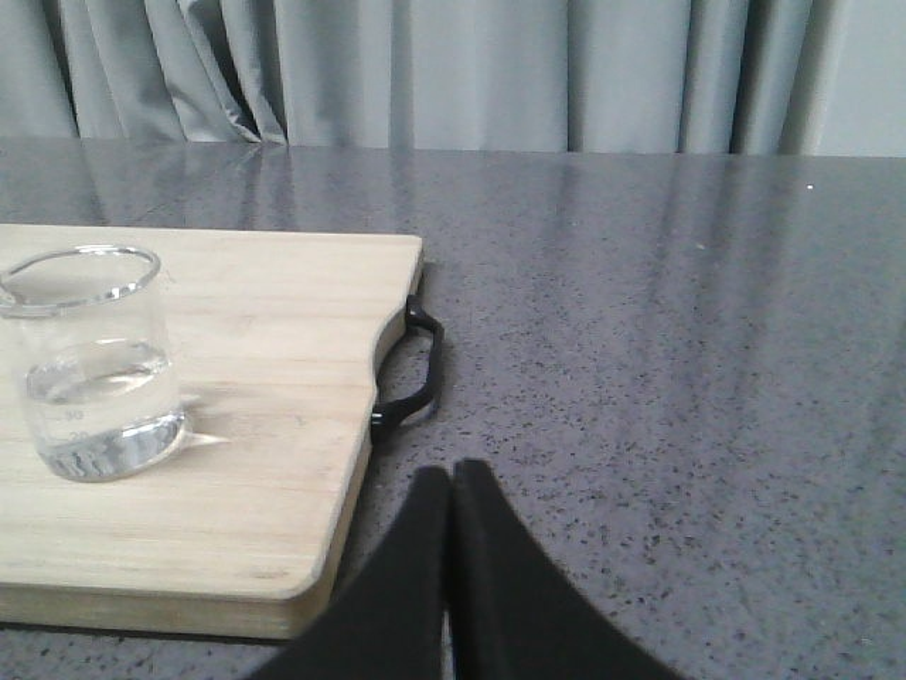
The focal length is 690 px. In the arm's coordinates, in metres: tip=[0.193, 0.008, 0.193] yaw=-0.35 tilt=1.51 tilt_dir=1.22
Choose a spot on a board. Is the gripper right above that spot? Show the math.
Board: at (290, 425)
Where the gripper would land: below the image
Gap right in the image ≈ -0.060 m
Gap up in the image ≈ 0.113 m
Image right, in the arm's axes = (cos(yaw), sin(yaw)) = (cos(-0.35), sin(-0.35)) = (0.939, -0.343)
Image up, in the arm's axes = (-sin(yaw), cos(yaw)) = (0.343, 0.939)
Move = gap right × image right + gap up × image up = -0.060 × (0.939, -0.343) + 0.113 × (0.343, 0.939) = (-0.018, 0.127) m
Target = tip + move = (0.193, 0.008) + (-0.018, 0.127) = (0.175, 0.135) m
Length of the move = √((-0.018)² + 0.127²) = 0.128 m
Lined up (within 0.02 m)? 0.128 ≥ 0.02, so no
